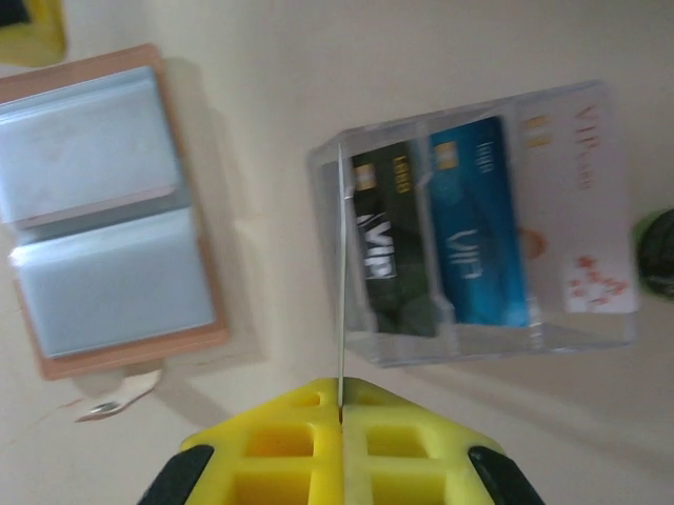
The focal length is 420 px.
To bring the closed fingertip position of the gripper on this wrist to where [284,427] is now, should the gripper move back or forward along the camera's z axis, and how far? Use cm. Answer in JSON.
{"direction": "back", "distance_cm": 2.3}

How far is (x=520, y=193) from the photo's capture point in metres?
0.173

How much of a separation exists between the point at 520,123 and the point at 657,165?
0.104 metres

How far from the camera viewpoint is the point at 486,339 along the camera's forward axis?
6.86 inches

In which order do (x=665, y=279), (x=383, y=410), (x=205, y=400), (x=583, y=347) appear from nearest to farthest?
(x=383, y=410) < (x=583, y=347) < (x=665, y=279) < (x=205, y=400)

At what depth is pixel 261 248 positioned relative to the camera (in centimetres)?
21.9

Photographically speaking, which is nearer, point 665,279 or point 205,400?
point 665,279

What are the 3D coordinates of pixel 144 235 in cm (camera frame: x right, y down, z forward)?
(-9.7, -0.9, 21.0)

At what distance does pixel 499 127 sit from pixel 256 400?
0.592ft

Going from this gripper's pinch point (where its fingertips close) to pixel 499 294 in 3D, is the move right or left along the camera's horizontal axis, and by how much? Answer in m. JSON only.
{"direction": "right", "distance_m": 0.067}

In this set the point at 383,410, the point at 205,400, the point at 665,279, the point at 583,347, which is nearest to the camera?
the point at 383,410

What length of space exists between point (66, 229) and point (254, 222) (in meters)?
0.095

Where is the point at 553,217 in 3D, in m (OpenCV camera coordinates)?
(0.088, -0.014, 0.166)

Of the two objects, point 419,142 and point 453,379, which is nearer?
point 419,142

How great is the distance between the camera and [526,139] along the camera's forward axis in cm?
16.7

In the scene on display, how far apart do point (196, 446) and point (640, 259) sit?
227mm

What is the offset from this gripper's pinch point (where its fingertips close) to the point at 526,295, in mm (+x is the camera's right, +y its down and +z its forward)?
(75, -17, 70)

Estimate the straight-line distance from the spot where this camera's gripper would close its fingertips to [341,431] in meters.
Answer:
0.027

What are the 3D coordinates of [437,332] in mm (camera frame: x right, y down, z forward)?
(44, 34, 176)

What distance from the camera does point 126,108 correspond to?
0.204 metres

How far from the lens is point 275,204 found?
8.56 inches

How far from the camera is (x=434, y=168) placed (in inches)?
7.08

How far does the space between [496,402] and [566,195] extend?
12.2 centimetres

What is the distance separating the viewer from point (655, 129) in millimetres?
212

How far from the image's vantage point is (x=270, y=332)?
22.3cm

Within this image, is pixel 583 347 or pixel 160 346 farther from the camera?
pixel 160 346

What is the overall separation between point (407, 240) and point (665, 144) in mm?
152
